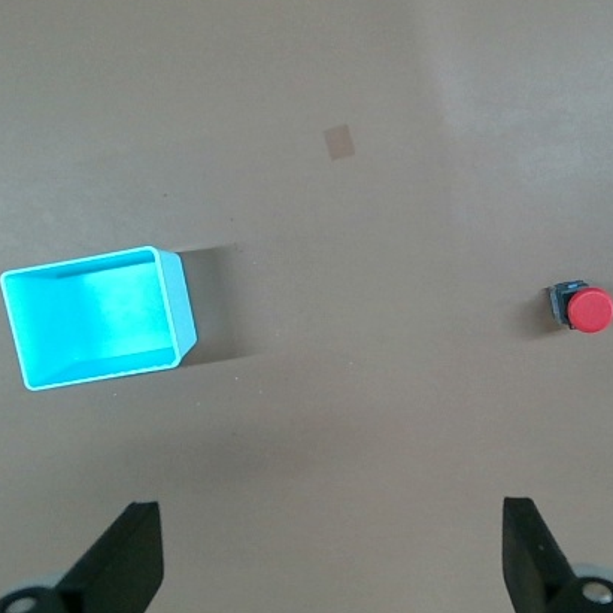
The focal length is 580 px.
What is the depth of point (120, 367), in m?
0.532
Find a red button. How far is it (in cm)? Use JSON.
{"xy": [591, 309], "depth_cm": 48.1}
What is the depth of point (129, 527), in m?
0.133
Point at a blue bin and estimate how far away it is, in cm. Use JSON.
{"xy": [106, 316], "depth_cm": 57.6}
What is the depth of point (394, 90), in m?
0.540
